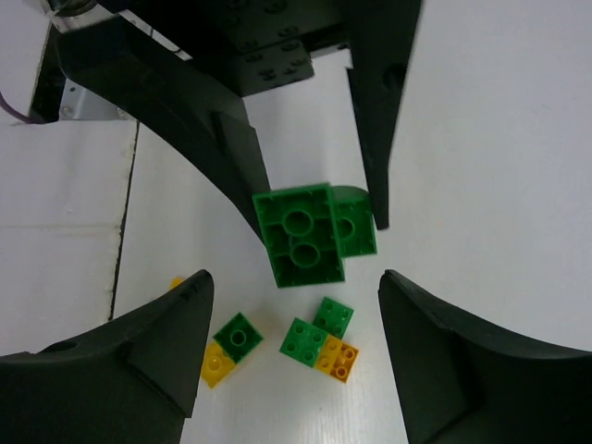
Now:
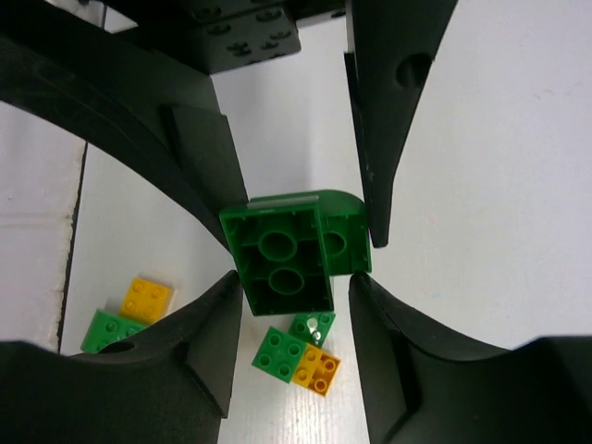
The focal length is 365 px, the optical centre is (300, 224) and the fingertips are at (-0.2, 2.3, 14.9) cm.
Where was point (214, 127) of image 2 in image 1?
[246, 134]
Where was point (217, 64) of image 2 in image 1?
[249, 88]
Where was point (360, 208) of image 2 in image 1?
[364, 196]
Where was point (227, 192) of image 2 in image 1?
[256, 185]
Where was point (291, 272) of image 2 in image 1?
[309, 246]
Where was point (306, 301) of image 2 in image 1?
[322, 271]
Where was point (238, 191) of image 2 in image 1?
[264, 185]
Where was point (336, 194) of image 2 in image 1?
[345, 188]
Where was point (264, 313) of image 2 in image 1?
[286, 284]
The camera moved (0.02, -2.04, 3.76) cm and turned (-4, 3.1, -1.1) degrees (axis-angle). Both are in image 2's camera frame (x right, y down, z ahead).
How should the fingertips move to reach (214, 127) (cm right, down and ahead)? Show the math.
Same point in image 1: (246, 134)
Lens distortion: small
Without the rotation = (246, 134) rotated by (4, -3.1, 1.1) degrees = (226, 104)
Disparity in y = 104 - 127 = -23 px
Pixels from centre = 104 - 224 = -120 px
Depth = (focal length * move down - pixels from centre * move ahead) / disparity = (365 * (-2.04) - (-120) * 3.76) / (-23) = (-744.6 - (-451.2)) / (-23) = -293.4 / (-23) = 12.8 cm
Right of the camera = (x - centre x) * depth / focal length = (214 - 300) * 12.8 / 365 = -3.0 cm
Down from the camera = (y - centre y) * depth / focal length = (127 - 224) * 12.8 / 365 = -3.4 cm
Offset = (right, down, depth) - fingertips = (-3.0, -3.4, 12.8) - (-0.2, 2.3, 14.9) = (-2.8, -5.7, -2.1) cm
Is that point where the fingertips would close? no
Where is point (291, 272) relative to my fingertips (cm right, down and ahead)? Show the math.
Same point in image 1: (309, 246)
Lens distortion: small
Without the rotation = (309, 246) rotated by (4, -3.1, 1.1) degrees = (289, 220)
Disparity in y = 220 - 272 = -52 px
Pixels from centre = 220 - 224 = -4 px
Depth = (focal length * move down - pixels from centre * move ahead) / disparity = (365 * (-2.04) - (-4) * 3.76) / (-52) = (-744.6 - (-15.04)) / (-52) = -729.56 / (-52) = 14.0 cm
Right of the camera = (x - centre x) * depth / focal length = (291 - 300) * 14.0 / 365 = -0.3 cm
Down from the camera = (y - centre y) * depth / focal length = (272 - 224) * 14.0 / 365 = 1.8 cm
Offset = (right, down, depth) - fingertips = (-0.3, 1.8, 14.0) - (-0.2, 2.3, 14.9) = (-0.1, -0.5, -0.9) cm
Is that point where the fingertips would close? yes
